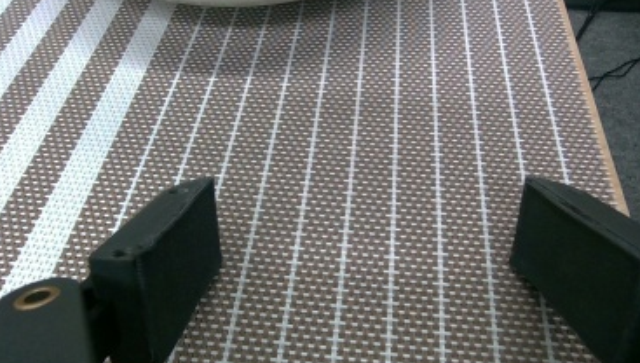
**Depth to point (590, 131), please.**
Depth: 11.7 cm.

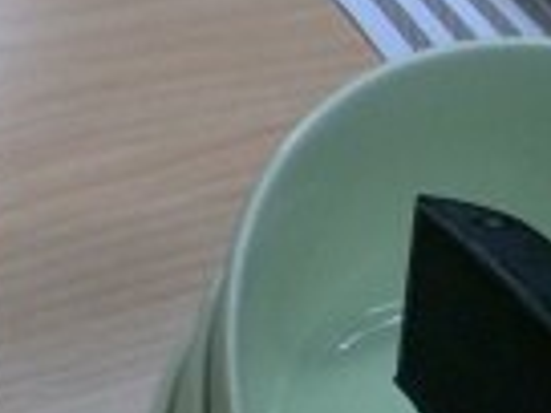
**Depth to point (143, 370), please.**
Depth: 22.3 cm.

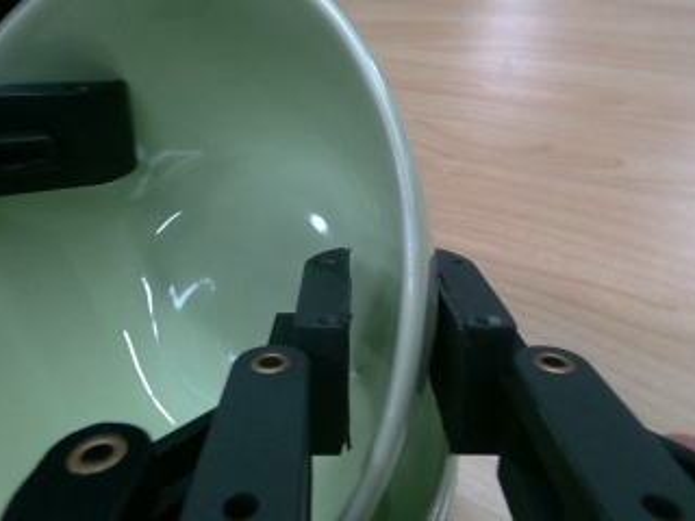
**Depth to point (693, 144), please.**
Depth: 27.0 cm.

